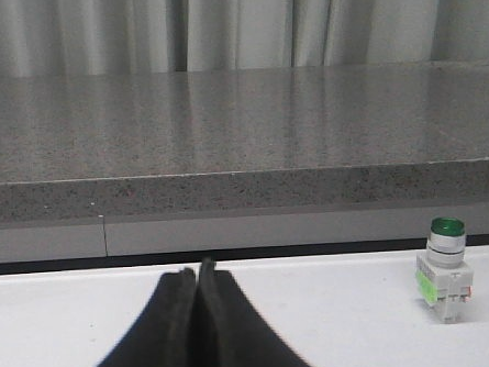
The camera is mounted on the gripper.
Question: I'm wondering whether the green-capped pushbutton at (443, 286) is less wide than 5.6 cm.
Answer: yes

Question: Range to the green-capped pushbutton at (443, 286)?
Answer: 42.3 cm

